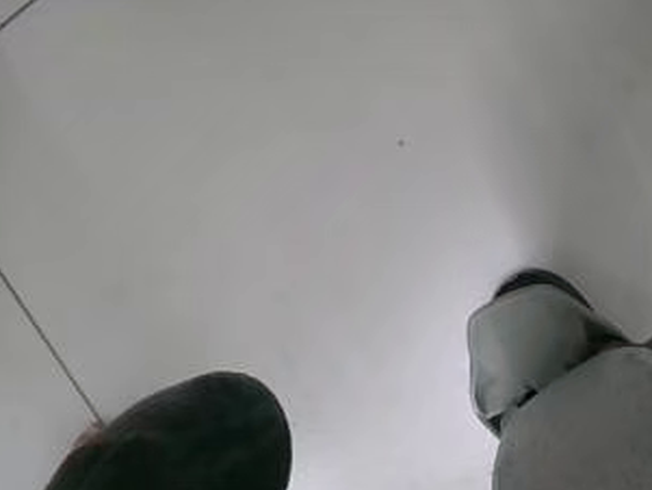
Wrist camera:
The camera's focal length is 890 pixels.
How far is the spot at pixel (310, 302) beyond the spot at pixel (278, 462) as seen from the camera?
53.2 centimeters

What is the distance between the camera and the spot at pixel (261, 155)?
63.3 centimeters

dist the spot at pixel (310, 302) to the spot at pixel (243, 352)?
6.2 centimeters

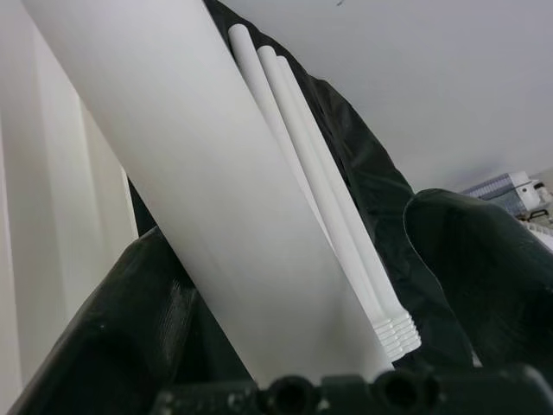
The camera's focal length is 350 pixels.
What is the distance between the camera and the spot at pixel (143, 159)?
7.0 centimeters

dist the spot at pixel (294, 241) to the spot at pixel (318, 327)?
2.0 centimeters

